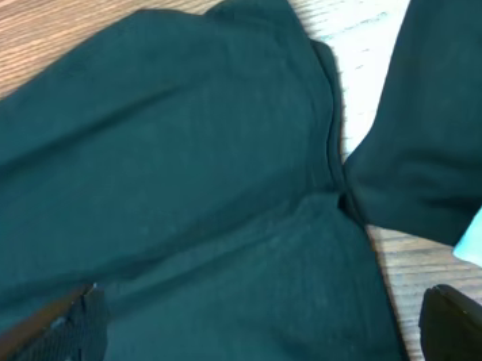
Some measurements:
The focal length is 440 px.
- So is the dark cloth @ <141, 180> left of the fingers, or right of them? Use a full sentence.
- Relative to the gripper, the dark cloth @ <141, 180> is on the left.
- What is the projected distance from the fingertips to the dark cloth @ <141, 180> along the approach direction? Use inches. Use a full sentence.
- Along the gripper's pointing direction, the dark cloth @ <141, 180> lies ahead of the fingertips by 8.4in.
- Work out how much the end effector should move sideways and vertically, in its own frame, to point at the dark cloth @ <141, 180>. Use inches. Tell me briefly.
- The gripper should go 3.6in left and 3.4in down.
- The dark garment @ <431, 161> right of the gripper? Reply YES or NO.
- YES
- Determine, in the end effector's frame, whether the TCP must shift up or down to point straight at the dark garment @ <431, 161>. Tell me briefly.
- Go down.
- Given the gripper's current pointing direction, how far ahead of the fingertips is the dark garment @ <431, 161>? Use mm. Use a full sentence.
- The approach-axis offset between the TCP and the dark garment @ <431, 161> is 164mm.
